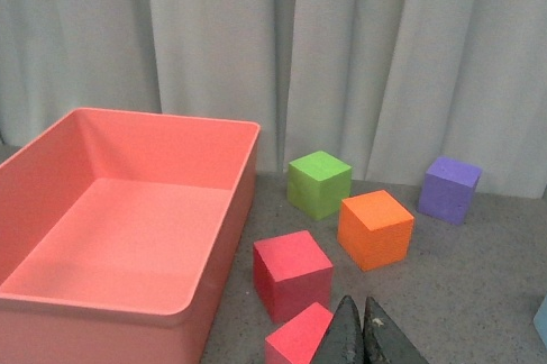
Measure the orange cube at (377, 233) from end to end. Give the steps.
Physical span: about 8.4 cm
Edges: (365, 195), (387, 265)
Span in pixels = sqrt((387 - 365)^2 + (265 - 195)^2) = 73 px
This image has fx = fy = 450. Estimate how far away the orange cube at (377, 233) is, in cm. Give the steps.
Depth = focal length * physical span / span in pixels = 450 * 8.4 / 73 = 51.8 cm
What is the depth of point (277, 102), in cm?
63.6
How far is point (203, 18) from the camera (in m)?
0.564
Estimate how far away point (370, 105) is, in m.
0.625
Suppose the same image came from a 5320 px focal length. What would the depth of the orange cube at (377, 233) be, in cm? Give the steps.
Depth = focal length * physical span / span in pixels = 5320 * 8.4 / 73 = 612.2 cm
